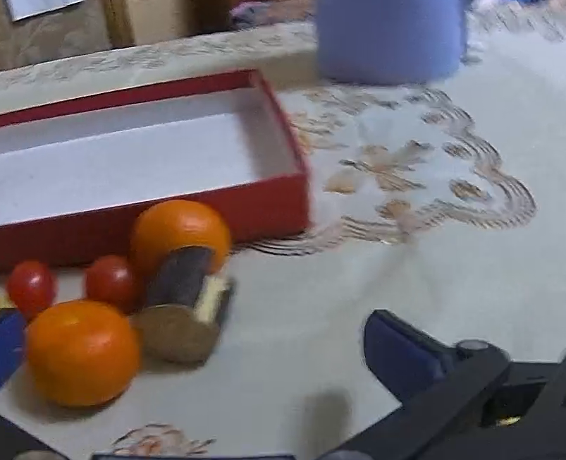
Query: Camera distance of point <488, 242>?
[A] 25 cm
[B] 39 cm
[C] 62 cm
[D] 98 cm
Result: [A]
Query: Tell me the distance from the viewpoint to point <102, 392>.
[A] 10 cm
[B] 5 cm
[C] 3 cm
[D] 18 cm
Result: [D]
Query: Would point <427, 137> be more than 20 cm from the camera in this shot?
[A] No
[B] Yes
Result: [B]
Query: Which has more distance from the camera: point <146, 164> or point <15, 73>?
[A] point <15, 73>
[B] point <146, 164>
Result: [A]
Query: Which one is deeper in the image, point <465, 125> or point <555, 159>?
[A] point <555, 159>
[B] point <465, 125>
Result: [B]
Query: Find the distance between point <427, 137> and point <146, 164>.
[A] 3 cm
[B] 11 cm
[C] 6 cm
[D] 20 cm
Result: [D]
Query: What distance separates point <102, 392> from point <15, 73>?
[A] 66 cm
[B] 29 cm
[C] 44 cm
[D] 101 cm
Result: [A]
